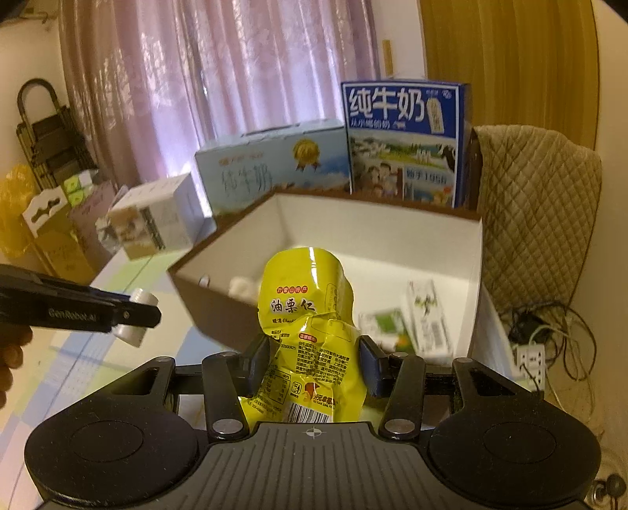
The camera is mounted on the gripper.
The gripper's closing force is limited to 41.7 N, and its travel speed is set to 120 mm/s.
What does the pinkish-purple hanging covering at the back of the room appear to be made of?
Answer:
Sheer, shiny fabric
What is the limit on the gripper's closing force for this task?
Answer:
41.7 N
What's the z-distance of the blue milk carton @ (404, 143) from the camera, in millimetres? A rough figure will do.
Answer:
About 453 mm.
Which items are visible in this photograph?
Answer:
Packet, gripper, open box, cartons, curtain, chair, cables, table
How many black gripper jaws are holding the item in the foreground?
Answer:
Two black gripper jaws are holding the item.
